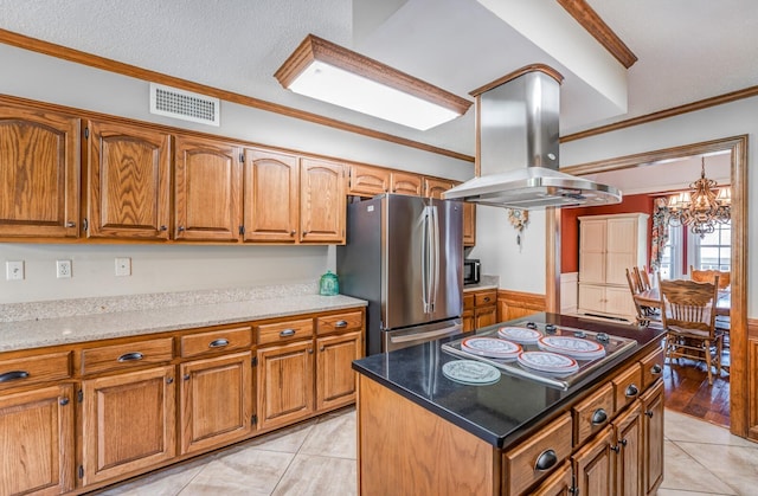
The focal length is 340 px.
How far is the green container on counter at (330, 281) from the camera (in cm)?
314.6
